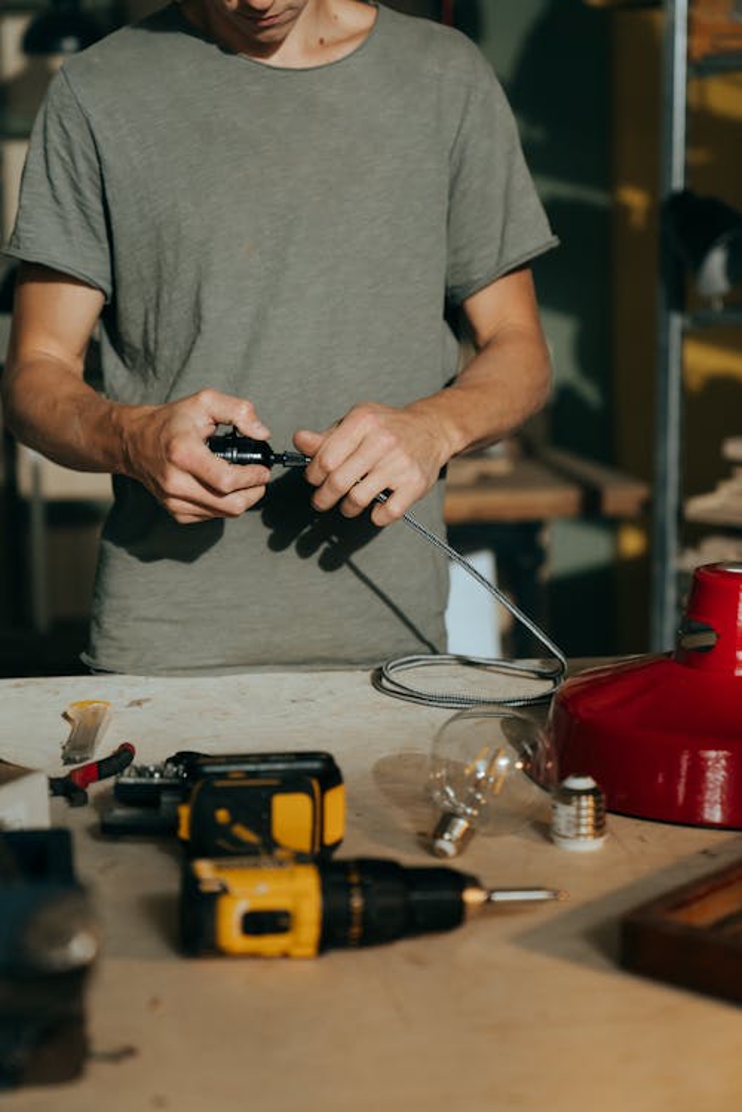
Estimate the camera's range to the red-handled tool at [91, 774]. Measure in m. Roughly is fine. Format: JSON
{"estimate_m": 1.6}

